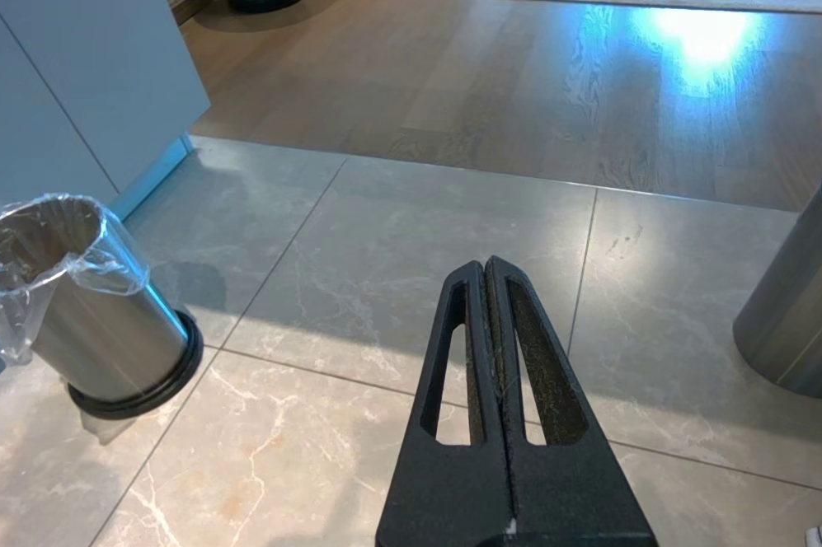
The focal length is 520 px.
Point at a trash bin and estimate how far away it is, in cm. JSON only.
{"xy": [77, 306], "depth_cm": 69.7}
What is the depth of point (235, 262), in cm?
107.0
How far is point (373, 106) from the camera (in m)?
1.41
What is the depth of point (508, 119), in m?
1.34
